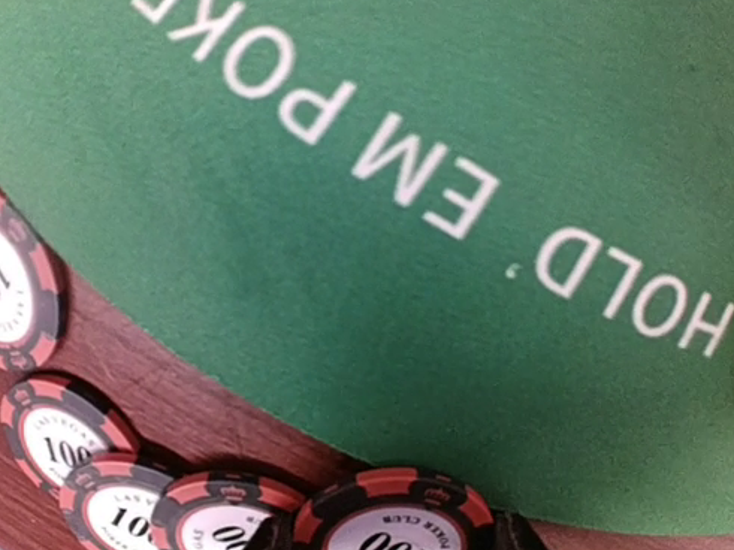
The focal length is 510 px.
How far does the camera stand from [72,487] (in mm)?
93

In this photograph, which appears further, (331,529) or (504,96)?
(331,529)

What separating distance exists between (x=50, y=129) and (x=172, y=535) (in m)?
0.085

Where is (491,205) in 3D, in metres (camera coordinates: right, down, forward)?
(0.017, -0.010, 0.069)

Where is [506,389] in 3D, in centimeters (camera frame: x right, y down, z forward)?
(2.2, 1.9, 7.9)

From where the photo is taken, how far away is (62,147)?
0.073m

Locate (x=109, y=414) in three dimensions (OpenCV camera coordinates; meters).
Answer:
(-0.052, 0.028, 0.091)

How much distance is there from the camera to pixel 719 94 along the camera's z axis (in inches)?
2.34

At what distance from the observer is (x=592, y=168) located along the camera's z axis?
0.066 meters

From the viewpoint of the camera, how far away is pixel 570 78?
6.2 cm

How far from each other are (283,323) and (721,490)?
3.80 inches

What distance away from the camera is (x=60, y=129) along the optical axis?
7.2 cm

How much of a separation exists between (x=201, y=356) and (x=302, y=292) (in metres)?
0.022

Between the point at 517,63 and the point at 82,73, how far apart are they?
6.6 cm

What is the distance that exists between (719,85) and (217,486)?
0.367 ft

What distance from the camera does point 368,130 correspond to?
0.068 m

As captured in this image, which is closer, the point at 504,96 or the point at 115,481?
the point at 504,96

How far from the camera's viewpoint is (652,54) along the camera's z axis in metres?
0.059

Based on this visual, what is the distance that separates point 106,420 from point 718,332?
11.6 centimetres

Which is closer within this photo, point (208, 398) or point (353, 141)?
point (353, 141)

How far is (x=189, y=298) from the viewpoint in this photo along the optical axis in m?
0.079
